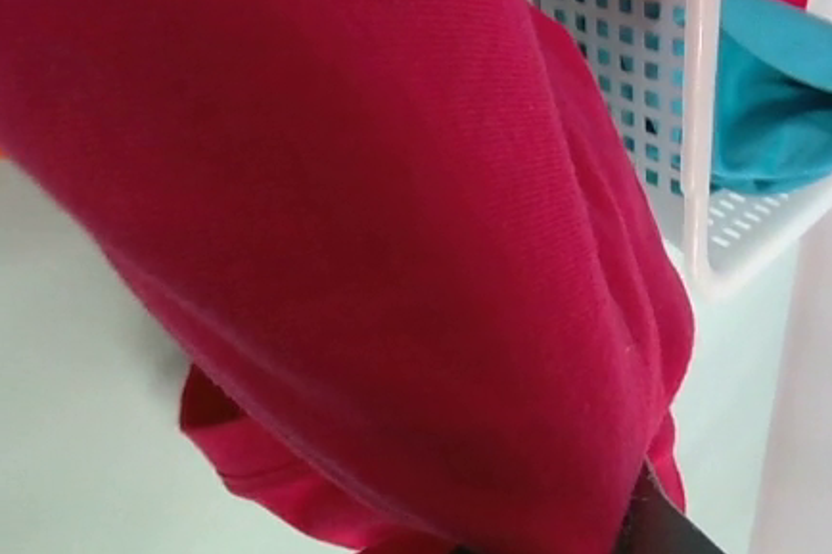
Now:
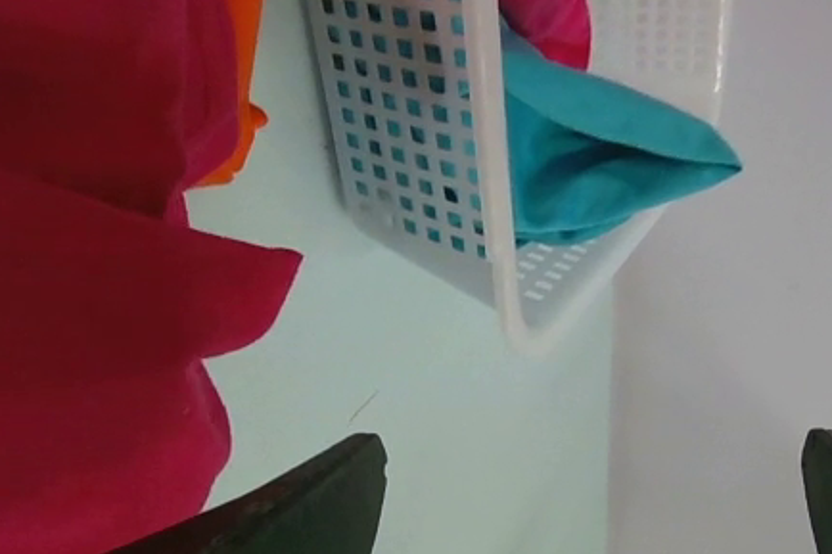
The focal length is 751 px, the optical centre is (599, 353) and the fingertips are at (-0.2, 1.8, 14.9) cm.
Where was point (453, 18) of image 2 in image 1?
out of view
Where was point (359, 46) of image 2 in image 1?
out of view
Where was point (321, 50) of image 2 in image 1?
out of view
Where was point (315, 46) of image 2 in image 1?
out of view
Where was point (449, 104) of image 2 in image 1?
[662, 31]
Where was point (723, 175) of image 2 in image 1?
out of view
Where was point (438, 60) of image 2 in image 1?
out of view
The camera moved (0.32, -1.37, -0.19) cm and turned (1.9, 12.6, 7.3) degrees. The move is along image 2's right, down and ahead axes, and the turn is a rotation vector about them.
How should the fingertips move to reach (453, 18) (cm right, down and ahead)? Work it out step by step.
In image 1: out of view, so can't triangulate
Depth by eye ≈ 23.8 cm
Right of the camera = (x − centre x) × depth ÷ focal length = (453 − 599) × 23.8 ÷ 751 = -4.6 cm
Down from the camera = (y − centre y) × depth ÷ focal length = (18 − 353) × 23.8 ÷ 751 = -10.6 cm
From the fingertips = (right, down, depth) − fingertips = (-4.6, -10.6, 23.8) − (-0.2, 1.8, 14.9) = (-4.4, -12.4, 8.9) cm
Would closing now pinch that exact spot? no
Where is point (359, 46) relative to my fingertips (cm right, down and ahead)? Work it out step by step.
In image 1: out of view, so can't triangulate
Depth by eye ≈ 27.5 cm
Right of the camera = (x − centre x) × depth ÷ focal length = (359 − 599) × 27.5 ÷ 751 = -8.8 cm
Down from the camera = (y − centre y) × depth ÷ focal length = (46 − 353) × 27.5 ÷ 751 = -11.2 cm
From the fingertips = (right, down, depth) − fingertips = (-8.8, -11.2, 27.5) − (-0.2, 1.8, 14.9) = (-8.6, -13.0, 12.6) cm
Would closing now pinch that exact spot? no
